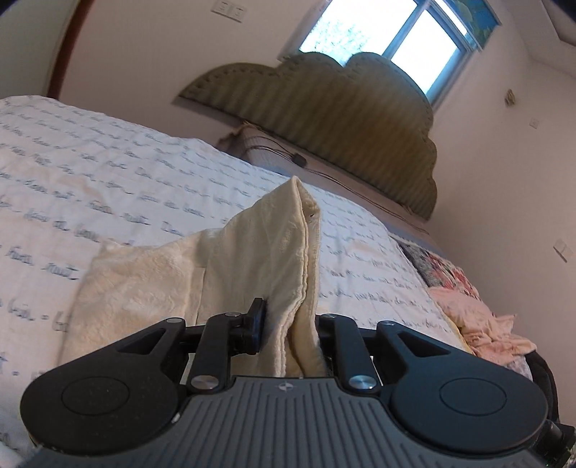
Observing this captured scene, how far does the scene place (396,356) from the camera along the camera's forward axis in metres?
0.072

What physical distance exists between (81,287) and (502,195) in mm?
2328

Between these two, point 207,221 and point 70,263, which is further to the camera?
point 207,221

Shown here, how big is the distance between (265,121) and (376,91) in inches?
26.49

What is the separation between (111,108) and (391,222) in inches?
63.20

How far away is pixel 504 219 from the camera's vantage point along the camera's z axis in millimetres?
1492

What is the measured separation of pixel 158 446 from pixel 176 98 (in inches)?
57.57

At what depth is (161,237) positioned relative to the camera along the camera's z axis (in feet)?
1.120

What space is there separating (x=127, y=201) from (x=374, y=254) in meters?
0.584

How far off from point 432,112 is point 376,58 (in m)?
0.579

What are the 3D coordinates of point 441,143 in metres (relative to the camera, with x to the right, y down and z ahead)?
(1.172, -0.730, 1.666)

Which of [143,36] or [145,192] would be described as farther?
[143,36]

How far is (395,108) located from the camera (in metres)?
1.408

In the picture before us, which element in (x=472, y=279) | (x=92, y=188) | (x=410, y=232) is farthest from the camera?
(x=472, y=279)

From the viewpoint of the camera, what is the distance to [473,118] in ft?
5.111

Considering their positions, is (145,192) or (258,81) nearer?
(145,192)

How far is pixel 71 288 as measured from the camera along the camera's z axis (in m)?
0.209

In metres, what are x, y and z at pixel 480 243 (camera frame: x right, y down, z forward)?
(1.479, 0.013, 1.644)

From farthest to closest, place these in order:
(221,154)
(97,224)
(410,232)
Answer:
(410,232) → (221,154) → (97,224)

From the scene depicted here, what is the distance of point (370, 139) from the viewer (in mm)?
1518

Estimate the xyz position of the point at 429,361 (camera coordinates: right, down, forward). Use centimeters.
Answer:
(4.2, 3.5, 6.4)

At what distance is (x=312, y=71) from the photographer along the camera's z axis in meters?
1.195

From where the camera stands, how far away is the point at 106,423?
39 millimetres
